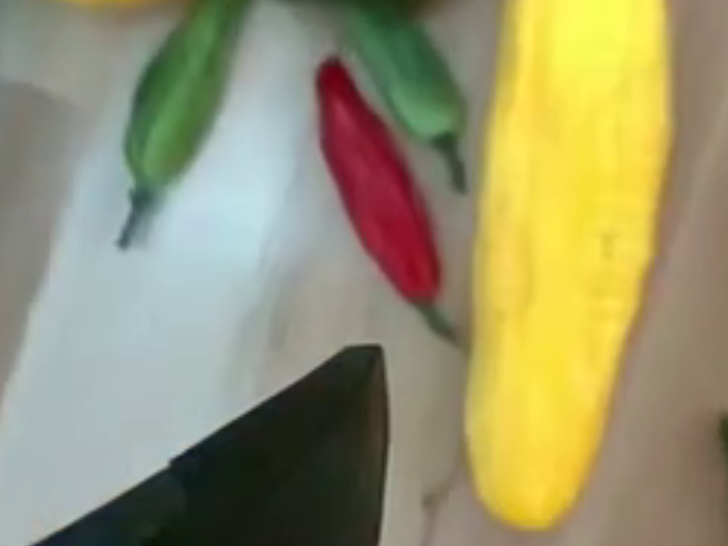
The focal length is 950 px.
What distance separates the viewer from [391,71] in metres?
0.203

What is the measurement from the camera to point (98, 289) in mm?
220

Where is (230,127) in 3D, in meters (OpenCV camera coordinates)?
(-0.029, -0.032, 0.217)

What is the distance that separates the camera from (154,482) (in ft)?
0.253

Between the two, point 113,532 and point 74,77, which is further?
point 74,77

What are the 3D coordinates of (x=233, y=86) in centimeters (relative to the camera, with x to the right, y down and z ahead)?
(-2.8, -4.2, 21.6)

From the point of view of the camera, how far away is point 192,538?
0.221 feet

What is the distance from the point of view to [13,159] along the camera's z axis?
0.721 ft

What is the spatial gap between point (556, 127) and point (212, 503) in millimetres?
123

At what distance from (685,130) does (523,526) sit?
0.096 m

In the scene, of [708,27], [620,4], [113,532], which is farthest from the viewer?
[708,27]

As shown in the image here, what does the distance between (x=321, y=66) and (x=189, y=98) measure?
2.9 centimetres

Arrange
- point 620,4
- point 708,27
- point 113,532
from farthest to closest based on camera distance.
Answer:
1. point 708,27
2. point 620,4
3. point 113,532

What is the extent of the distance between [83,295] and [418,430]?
0.080m

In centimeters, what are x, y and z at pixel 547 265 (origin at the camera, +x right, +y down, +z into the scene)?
(3.6, -0.1, 18.2)

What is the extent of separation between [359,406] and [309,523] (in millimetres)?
15

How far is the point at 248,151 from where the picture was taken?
0.711ft

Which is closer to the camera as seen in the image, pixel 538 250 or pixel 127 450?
pixel 538 250

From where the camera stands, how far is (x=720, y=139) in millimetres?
210

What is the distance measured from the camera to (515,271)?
0.605ft

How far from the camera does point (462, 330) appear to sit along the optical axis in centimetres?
21.5

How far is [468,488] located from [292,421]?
138 millimetres

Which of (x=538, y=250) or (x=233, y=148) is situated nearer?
(x=538, y=250)
